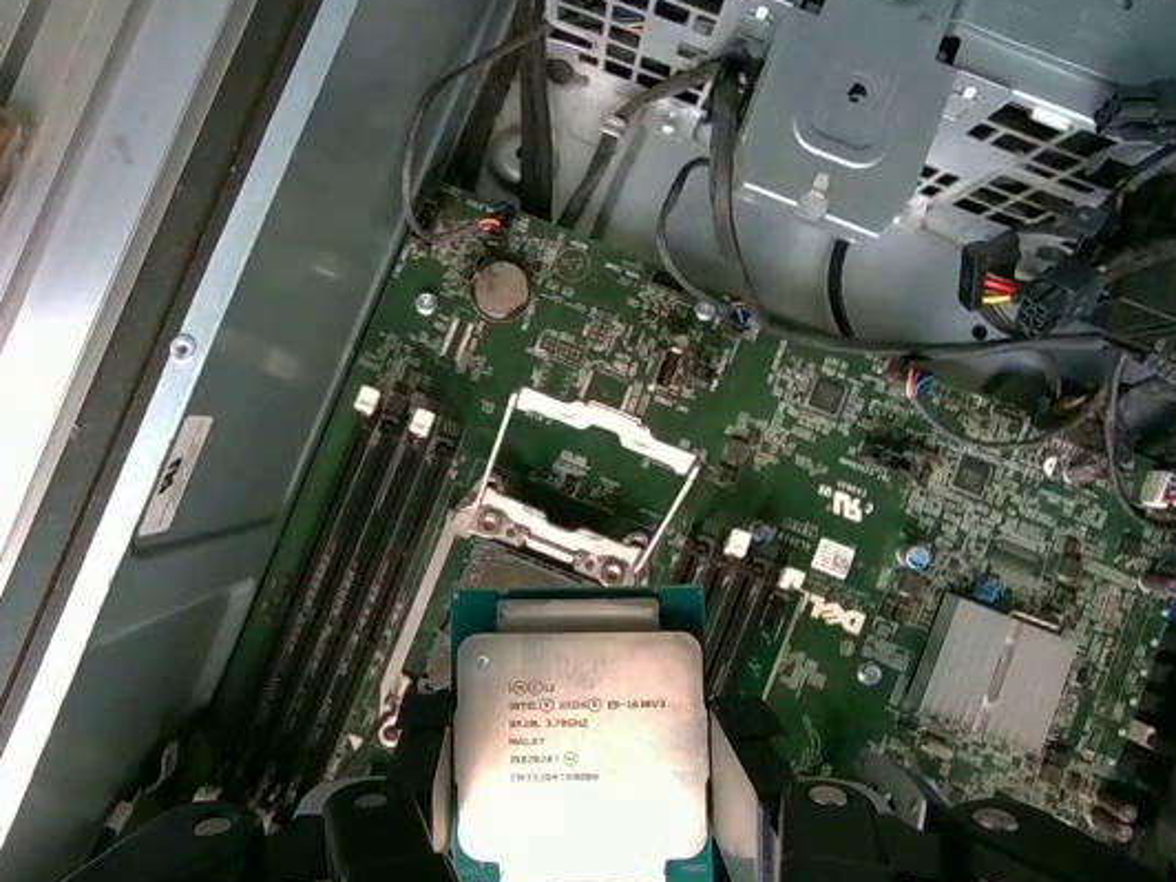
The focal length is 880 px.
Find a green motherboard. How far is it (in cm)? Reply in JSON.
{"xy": [841, 529], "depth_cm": 31.0}
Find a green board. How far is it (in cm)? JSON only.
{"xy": [785, 425], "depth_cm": 31.3}
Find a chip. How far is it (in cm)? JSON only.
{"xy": [825, 396], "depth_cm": 31.4}
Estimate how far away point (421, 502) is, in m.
0.313
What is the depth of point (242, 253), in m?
0.170
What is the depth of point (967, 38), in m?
0.239
